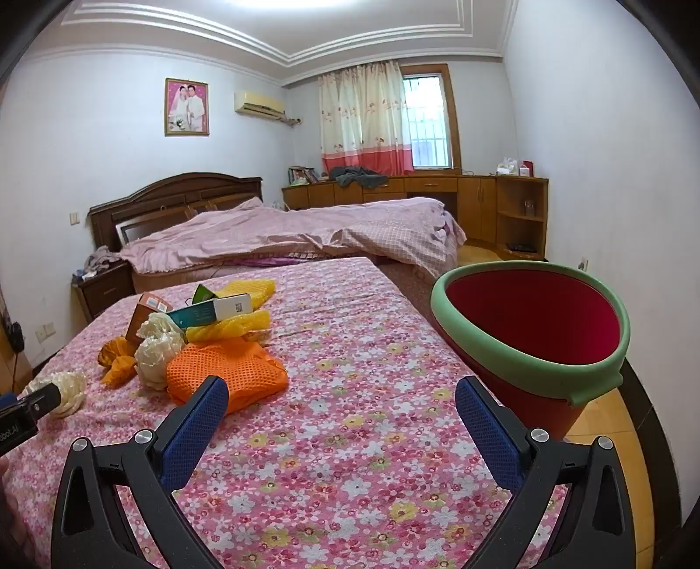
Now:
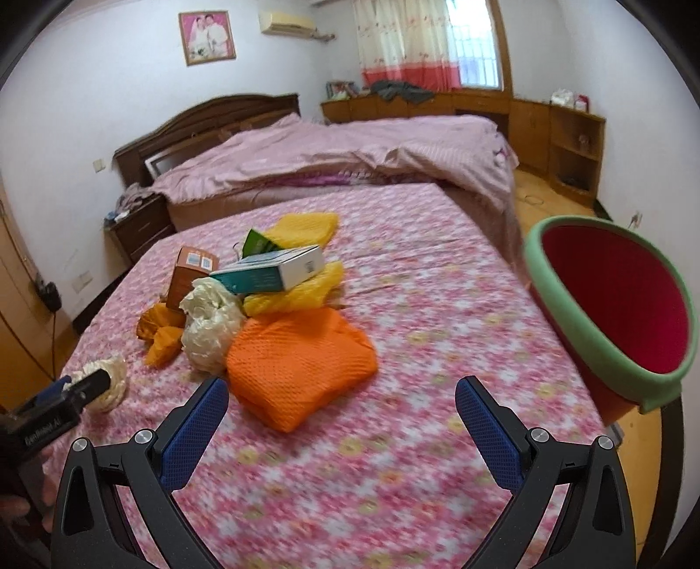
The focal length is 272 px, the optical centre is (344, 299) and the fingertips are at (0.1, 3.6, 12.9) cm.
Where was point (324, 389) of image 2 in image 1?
[239, 392]
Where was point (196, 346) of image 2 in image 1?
[145, 357]
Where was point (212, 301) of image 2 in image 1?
[162, 328]
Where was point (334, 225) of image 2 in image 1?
[271, 290]
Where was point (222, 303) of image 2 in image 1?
[170, 330]
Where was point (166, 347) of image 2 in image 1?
[122, 370]
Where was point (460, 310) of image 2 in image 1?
[364, 343]
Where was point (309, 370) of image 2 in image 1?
[230, 378]
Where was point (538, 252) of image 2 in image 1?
[440, 292]
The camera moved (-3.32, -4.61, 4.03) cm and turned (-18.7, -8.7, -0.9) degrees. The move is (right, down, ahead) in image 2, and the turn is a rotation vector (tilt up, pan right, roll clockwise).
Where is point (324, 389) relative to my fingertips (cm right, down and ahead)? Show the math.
In image 1: (239, 392)
Lens distortion: small
With the camera's turn undone = (239, 392) rotated by (18.7, 8.7, 0.9) degrees = (288, 297)
Shift in y = 297 - 389 = -92 px
Pixels from centre = 297 - 299 = -2 px
Depth = (focal length · move down - pixels from centre · move ahead) / shift = (272 · (-4.61) - (-2) · 4.03) / (-92) = (-1253.92 - (-8.06)) / (-92) = -1245.86 / (-92) = 13.5 cm
Right of the camera ≈ -1.0 cm
Down from the camera ≈ 4.7 cm
From the fingertips = (right, down, depth) - fingertips = (-1.0, 4.7, 13.5) - (0.1, 3.6, 12.9) = (-1.1, 1.1, 0.6) cm
If I closed now, would that point be between the fingertips? maybe
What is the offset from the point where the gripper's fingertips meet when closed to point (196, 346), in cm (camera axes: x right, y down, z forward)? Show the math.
In image 1: (145, 357)
Lens distortion: too large to triangulate
Depth by eye ≈ 15.7 cm
Right of the camera ≈ -9.7 cm
Down from the camera ≈ 3.1 cm
From the fingertips = (right, down, depth) - fingertips = (-9.7, 3.1, 15.7) - (0.1, 3.6, 12.9) = (-9.8, -0.5, 2.8) cm
If I closed now, would that point be between the fingertips? no
